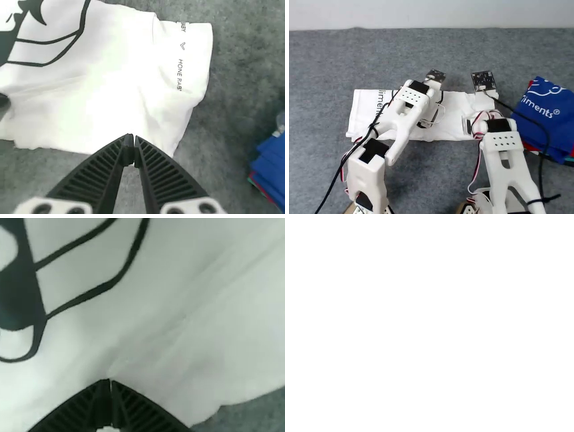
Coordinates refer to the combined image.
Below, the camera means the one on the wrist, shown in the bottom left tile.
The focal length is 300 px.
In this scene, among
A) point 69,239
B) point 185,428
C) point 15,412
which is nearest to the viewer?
point 185,428

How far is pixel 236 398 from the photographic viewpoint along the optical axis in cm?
14.3

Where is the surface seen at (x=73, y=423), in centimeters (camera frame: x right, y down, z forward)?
(-2.4, 3.3, 10.1)

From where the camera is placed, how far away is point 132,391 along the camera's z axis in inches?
4.70

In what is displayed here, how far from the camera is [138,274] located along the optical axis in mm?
120

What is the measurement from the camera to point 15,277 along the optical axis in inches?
4.83

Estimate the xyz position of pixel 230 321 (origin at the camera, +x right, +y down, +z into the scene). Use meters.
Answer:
(0.036, -0.001, 0.127)

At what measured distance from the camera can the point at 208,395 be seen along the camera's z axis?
0.458 ft

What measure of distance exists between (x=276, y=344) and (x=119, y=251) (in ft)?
0.253

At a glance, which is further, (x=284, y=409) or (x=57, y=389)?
(x=284, y=409)

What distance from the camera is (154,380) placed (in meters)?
0.135

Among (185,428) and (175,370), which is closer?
(185,428)

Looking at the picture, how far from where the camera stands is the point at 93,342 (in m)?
0.128

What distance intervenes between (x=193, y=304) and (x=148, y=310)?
1.8 cm

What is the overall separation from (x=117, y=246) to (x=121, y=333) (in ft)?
0.115

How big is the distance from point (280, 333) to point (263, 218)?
0.047 meters

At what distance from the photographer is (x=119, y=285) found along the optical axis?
0.120 metres

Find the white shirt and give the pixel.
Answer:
(215, 295)
